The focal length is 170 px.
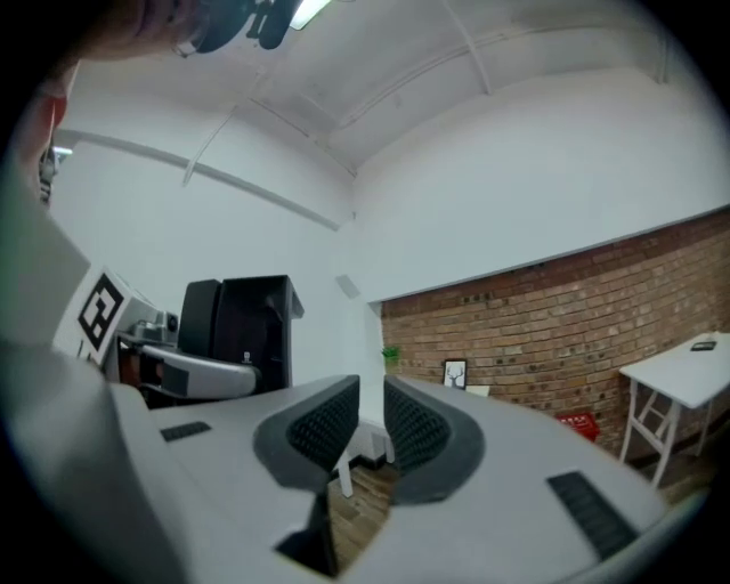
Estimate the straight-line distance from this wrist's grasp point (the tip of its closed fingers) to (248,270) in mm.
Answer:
1111

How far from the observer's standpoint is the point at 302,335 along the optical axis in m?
1.092

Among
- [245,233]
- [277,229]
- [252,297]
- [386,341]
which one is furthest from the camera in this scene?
[386,341]

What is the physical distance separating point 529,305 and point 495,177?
32.99 inches

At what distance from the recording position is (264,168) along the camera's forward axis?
1038mm

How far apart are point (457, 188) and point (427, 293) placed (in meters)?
0.798

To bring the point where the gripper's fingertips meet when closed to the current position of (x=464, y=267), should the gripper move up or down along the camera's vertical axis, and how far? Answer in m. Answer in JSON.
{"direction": "up", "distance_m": 0.183}

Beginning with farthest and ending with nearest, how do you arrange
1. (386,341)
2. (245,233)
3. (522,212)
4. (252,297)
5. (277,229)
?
(386,341)
(277,229)
(245,233)
(522,212)
(252,297)

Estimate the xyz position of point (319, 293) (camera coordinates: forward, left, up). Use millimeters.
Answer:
(1286, 396, -36)

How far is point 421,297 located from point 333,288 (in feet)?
2.327

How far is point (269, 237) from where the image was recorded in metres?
1.067

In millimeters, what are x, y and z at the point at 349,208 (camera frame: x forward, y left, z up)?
(1729, 235, 865)

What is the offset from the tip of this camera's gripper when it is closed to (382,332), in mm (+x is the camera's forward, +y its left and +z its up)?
(1364, -104, -326)

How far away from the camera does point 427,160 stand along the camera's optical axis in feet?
4.084

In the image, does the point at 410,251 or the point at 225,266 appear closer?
the point at 225,266

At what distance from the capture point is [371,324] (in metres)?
1.415

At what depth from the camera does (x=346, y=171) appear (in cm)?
182.1

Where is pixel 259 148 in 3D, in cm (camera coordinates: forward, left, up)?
(100.7, 90.1, 112.8)

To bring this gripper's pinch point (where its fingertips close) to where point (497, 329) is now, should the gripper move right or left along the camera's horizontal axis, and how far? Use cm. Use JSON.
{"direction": "right", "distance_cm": 77.3}

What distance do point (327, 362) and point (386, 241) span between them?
1.052 metres

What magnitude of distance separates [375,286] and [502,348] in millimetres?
992

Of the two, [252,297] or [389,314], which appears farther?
[389,314]

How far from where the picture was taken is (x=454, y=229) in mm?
1030

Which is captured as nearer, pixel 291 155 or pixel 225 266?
pixel 225 266

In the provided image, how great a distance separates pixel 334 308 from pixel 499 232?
1256 millimetres

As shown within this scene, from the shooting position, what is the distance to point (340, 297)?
4.692ft

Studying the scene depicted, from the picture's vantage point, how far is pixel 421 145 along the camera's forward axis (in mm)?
1306
